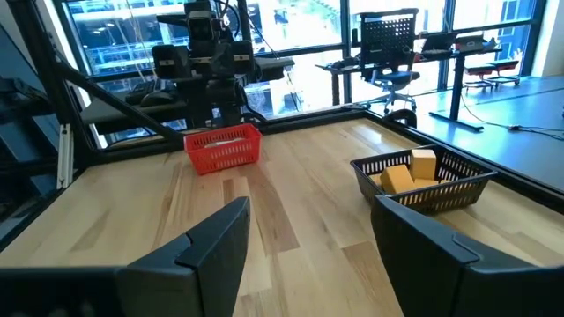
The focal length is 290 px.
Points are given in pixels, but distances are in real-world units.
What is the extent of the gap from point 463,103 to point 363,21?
7.039ft

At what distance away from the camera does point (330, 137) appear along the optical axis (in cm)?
69.9

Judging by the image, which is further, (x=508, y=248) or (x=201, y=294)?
(x=508, y=248)

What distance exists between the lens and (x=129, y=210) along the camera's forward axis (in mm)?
474

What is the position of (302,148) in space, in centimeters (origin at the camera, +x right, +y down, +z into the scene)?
(3.3, -2.4, 65.6)

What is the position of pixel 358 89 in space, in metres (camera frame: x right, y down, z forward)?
(0.818, -0.813, 3.348)

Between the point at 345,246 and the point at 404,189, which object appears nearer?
the point at 345,246

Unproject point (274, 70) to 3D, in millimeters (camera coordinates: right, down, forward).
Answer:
(-53, -340, 1107)

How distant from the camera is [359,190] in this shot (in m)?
0.460

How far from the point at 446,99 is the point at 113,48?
401.7cm

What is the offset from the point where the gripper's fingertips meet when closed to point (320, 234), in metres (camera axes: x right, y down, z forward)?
(0.031, 0.080, 0.262)

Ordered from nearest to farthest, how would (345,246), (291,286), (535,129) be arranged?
(291,286) → (345,246) → (535,129)

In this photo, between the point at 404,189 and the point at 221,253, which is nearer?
the point at 221,253

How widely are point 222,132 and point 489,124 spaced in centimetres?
324.3

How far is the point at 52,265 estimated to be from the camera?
36.5 cm

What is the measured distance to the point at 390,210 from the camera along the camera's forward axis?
89 millimetres

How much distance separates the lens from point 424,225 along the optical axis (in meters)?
0.078

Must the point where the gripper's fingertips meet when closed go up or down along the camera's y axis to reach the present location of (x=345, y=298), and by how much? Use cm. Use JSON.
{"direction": "down", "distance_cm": 11.8}

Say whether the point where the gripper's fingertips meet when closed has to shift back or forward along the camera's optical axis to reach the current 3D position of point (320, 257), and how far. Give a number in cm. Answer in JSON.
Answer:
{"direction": "forward", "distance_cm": 22.4}

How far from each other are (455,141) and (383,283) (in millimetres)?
2889

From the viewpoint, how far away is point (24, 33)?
22.22 inches

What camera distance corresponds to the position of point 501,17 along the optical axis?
381.9 centimetres

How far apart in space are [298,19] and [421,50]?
1.444 m

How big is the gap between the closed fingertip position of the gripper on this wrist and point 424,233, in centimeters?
4.4

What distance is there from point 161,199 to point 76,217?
0.139 metres

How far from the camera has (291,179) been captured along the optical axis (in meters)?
0.523

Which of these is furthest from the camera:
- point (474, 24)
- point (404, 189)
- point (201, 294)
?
point (474, 24)
